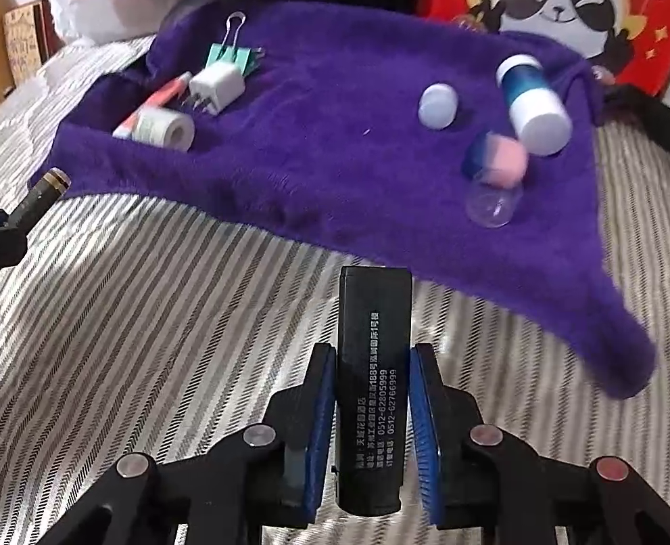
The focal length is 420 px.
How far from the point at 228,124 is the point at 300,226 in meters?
0.113

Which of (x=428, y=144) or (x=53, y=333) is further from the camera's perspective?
(x=428, y=144)

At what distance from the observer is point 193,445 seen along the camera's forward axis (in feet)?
0.525

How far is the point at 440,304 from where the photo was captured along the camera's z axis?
0.627 ft

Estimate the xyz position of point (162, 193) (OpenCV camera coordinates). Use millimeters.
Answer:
(-102, -45, 229)

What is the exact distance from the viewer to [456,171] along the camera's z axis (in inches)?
9.13

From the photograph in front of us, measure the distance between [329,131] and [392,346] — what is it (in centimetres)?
17.7

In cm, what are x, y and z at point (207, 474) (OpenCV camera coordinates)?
(-2.4, 3.8, 7.0)

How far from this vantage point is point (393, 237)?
0.588ft

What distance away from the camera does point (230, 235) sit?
0.220m

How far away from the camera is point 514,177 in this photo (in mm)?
211

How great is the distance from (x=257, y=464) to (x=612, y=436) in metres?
0.162

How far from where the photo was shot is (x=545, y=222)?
0.207 meters

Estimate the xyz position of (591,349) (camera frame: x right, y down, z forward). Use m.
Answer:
(0.115, 0.037, 0.161)

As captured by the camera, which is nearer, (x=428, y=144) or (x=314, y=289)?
(x=314, y=289)

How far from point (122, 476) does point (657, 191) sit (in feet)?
1.086

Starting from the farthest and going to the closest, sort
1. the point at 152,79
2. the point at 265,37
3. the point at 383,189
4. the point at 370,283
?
the point at 265,37 → the point at 152,79 → the point at 383,189 → the point at 370,283

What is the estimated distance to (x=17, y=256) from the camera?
0.530 feet

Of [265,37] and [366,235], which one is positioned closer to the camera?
[366,235]

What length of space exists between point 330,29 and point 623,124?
259mm

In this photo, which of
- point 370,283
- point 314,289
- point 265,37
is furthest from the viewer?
point 265,37

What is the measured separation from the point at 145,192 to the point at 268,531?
0.650 ft

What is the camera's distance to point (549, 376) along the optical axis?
16.7 centimetres
